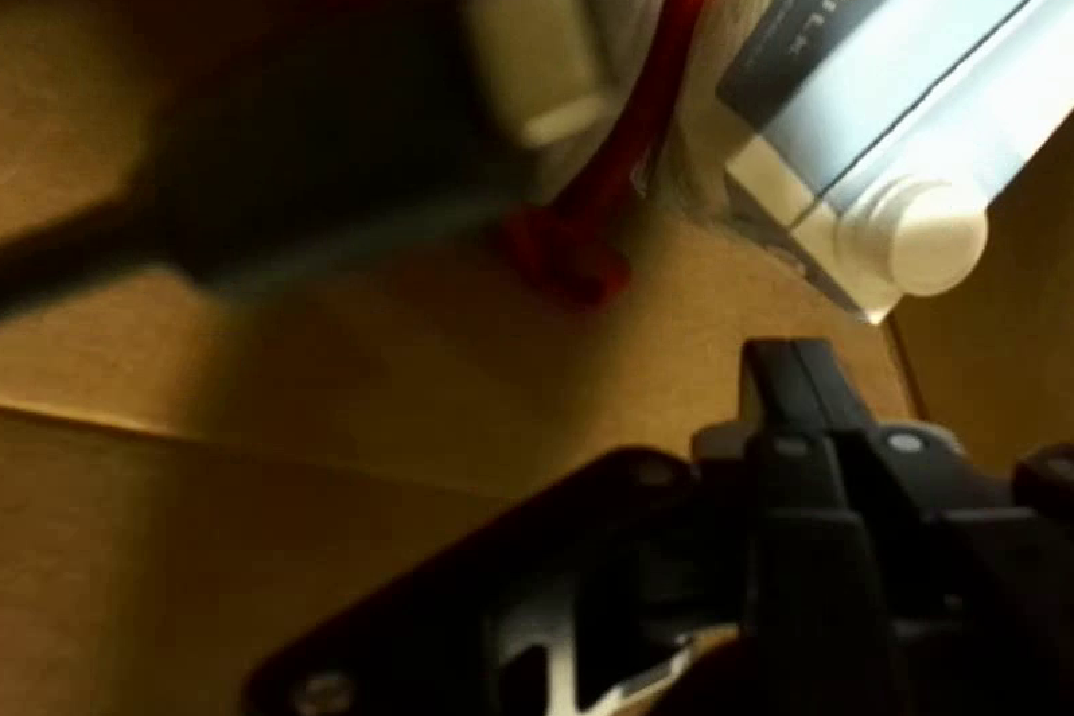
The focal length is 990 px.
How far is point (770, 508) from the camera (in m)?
0.109
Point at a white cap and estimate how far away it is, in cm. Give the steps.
Location: (914, 233)
Edge pixels: (870, 197), (974, 264)
Apparent size = √((974 − 870)² + (264 − 197)²) = 124 px
Physical size ≈ 2.7 cm
Depth = focal length × physical size ÷ apparent size = 990 × 2.7 ÷ 124 = 21.6 cm
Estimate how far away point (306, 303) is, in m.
0.258
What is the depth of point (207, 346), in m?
0.235
